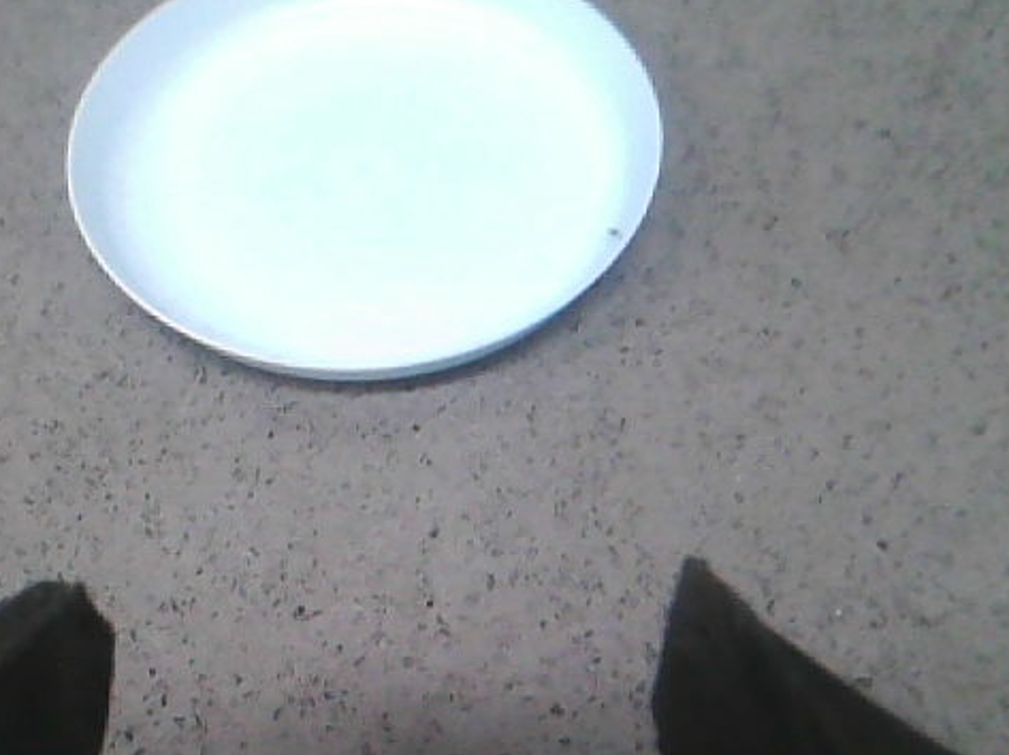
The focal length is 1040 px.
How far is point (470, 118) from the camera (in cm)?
35.2
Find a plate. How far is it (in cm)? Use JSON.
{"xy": [350, 169], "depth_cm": 34.3}
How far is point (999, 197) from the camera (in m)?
0.320
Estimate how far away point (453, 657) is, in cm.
25.7
